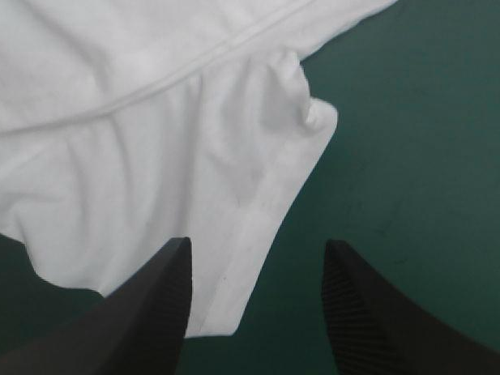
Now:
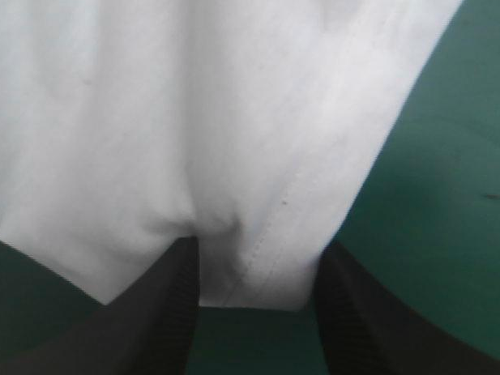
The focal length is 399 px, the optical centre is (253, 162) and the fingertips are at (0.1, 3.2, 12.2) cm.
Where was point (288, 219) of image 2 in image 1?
[226, 286]
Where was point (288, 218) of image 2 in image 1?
[226, 285]
